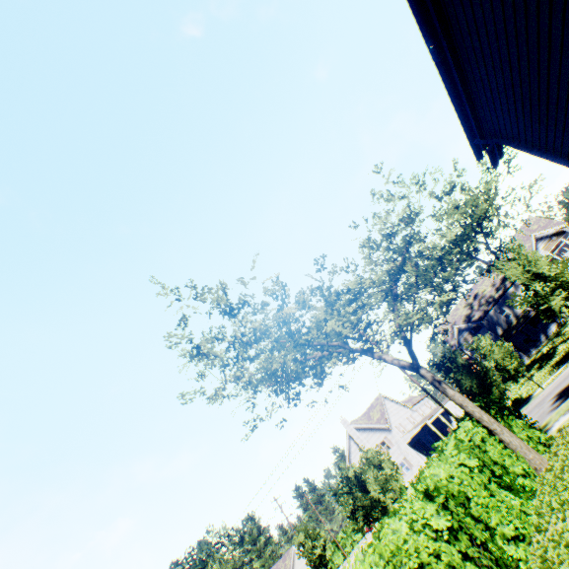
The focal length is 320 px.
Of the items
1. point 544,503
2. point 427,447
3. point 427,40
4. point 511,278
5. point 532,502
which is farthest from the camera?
point 427,447

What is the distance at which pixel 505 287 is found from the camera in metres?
41.4

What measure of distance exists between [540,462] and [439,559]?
7.11 meters

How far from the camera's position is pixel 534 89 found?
573cm

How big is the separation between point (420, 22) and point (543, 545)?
427 inches

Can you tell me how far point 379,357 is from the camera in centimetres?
1490

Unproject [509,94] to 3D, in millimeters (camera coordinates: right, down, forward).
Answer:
(4725, -3971, 6343)

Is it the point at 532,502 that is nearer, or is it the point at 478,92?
the point at 478,92

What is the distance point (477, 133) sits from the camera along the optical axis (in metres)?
8.62

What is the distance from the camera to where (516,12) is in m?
4.40

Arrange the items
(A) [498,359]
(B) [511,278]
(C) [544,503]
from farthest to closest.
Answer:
(A) [498,359], (B) [511,278], (C) [544,503]

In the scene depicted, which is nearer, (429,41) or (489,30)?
(489,30)

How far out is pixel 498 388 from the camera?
1823cm

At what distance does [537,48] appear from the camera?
479 cm

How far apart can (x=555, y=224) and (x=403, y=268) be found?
125 ft

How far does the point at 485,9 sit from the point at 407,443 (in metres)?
51.4

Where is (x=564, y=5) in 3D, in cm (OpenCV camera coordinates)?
(364, -361, 388)

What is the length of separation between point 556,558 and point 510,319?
42.6 meters

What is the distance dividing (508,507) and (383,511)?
17.3 m

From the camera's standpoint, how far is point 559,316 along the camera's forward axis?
15934 millimetres

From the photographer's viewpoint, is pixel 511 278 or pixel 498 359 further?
pixel 498 359

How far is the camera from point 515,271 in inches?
697

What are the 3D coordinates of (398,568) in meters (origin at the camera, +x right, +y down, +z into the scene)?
(1.99, 4.86, 5.45)
